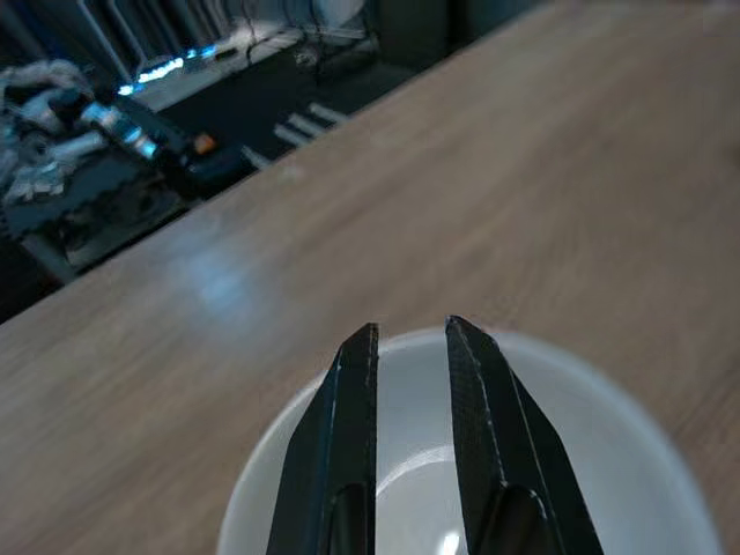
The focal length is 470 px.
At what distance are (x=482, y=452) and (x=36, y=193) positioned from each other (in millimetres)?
1579

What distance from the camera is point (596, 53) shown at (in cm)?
46.0

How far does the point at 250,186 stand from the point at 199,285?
0.419 ft

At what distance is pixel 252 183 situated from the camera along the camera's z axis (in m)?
0.43

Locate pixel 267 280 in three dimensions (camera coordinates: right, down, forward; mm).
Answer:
(-71, 4, 320)

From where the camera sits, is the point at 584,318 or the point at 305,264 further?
the point at 305,264

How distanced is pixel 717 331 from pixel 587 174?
144 millimetres

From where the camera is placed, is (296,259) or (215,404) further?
(296,259)

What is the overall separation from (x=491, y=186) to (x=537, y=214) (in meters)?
0.05

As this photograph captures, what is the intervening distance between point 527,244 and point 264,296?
0.552ft

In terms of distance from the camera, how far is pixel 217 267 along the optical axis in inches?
13.63

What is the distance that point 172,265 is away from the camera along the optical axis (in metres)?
0.36

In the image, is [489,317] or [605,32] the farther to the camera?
[605,32]

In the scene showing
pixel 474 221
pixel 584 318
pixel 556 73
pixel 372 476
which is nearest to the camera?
pixel 372 476

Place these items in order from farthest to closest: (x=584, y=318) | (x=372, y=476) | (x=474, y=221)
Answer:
(x=474, y=221) → (x=584, y=318) → (x=372, y=476)

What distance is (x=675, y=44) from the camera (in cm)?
43.0

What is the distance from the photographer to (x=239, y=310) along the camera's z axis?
30.4cm

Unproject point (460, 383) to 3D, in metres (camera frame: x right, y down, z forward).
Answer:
(0.017, 0.021, 0.090)

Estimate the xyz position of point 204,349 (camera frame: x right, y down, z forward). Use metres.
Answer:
(-0.102, 0.045, 0.286)

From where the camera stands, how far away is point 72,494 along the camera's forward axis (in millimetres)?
233

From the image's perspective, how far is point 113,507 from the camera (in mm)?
222

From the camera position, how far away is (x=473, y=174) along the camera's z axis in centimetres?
35.4

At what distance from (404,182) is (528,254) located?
13.0 cm
